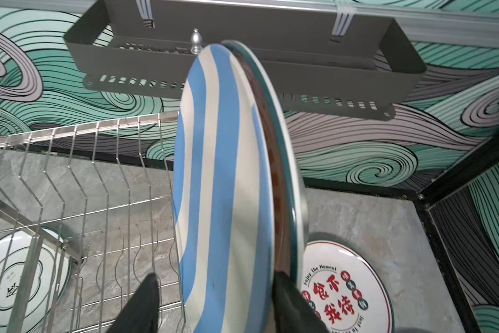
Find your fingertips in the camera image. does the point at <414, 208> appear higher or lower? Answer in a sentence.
In the camera image, the point at <414, 208> appears higher than the fingertips.
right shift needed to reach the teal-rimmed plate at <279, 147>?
yes
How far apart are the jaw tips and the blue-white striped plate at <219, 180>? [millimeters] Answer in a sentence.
The separation between the fingertips and the blue-white striped plate at <219, 180> measures 64 millimeters.
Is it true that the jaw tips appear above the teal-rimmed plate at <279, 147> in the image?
No.
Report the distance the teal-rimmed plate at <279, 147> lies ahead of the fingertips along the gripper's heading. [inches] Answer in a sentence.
Measured along the approach axis, the fingertips are short of the teal-rimmed plate at <279, 147> by 0.8 inches.
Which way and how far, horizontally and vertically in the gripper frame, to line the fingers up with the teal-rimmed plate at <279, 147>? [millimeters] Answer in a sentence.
The sideways and vertical offset from the gripper's axis to the teal-rimmed plate at <279, 147> is 27 millimeters right and 47 millimeters up.
